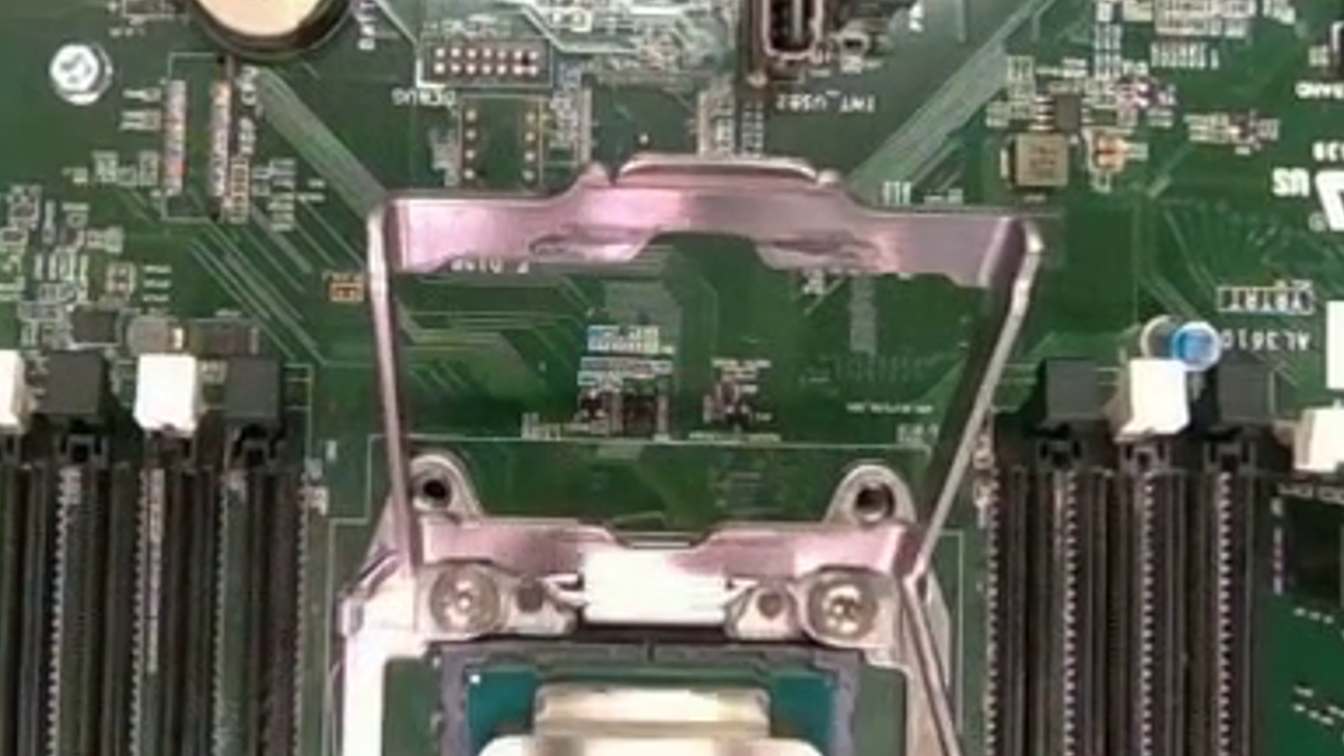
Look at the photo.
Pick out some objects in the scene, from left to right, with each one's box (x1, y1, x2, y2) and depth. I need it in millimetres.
- silver screw: [49, 42, 112, 105]; 176 mm
- silver screw: [427, 567, 500, 637]; 169 mm
- silver screw: [805, 578, 878, 644]; 171 mm

